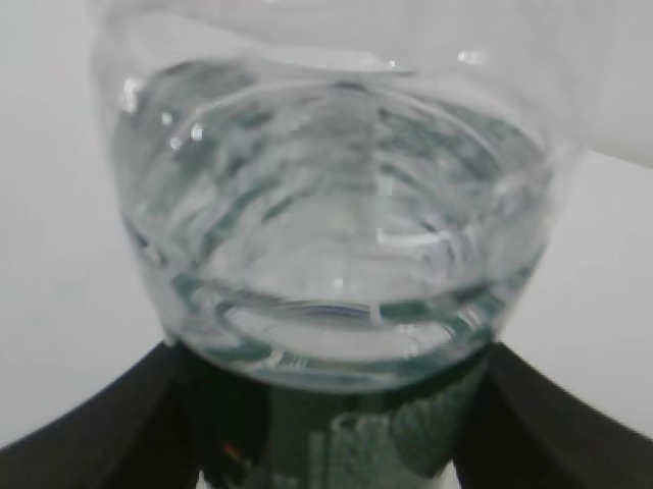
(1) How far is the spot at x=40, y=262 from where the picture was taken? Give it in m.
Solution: Looks like 0.192 m.
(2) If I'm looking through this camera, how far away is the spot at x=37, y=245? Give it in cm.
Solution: The camera is 19.9 cm from the spot at x=37, y=245.
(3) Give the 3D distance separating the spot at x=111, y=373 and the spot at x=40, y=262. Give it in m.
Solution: It comes to 0.060 m.
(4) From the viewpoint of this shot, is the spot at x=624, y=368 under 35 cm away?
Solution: yes
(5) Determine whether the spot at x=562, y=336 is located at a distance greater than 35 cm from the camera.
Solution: no
